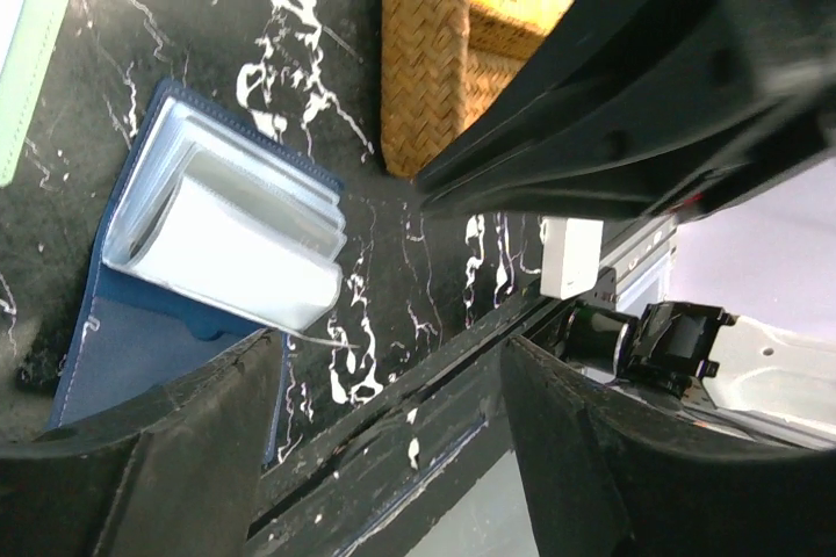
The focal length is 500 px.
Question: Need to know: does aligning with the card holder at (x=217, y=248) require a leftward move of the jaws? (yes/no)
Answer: yes

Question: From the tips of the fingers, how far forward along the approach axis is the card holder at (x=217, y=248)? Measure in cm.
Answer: 6.5 cm or so.

